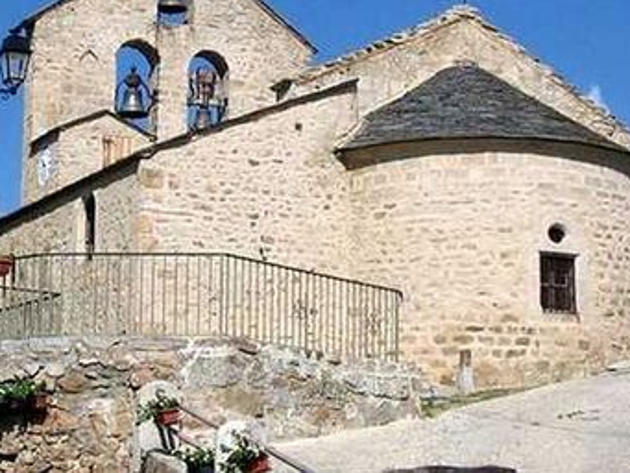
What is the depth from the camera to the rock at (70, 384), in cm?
1740.6
